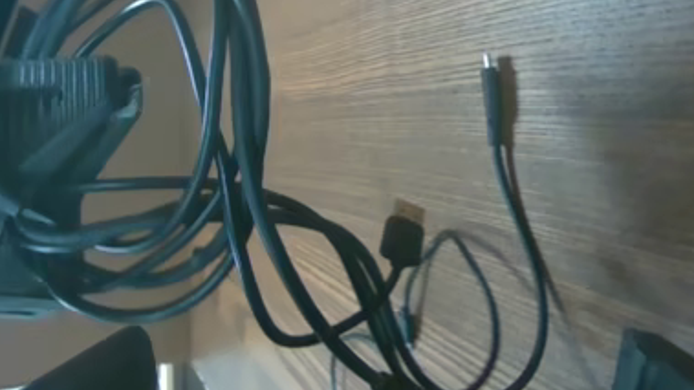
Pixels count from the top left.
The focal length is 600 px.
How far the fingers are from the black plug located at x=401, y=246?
236mm
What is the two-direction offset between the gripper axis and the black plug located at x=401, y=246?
3mm to the right and 119mm down
